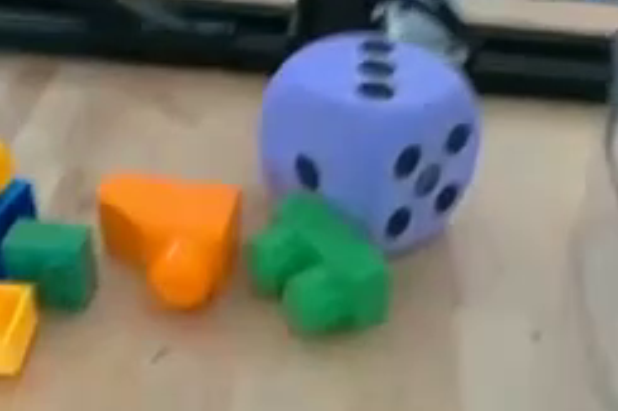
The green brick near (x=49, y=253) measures 3.5 cm across.
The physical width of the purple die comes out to 10.4 cm.
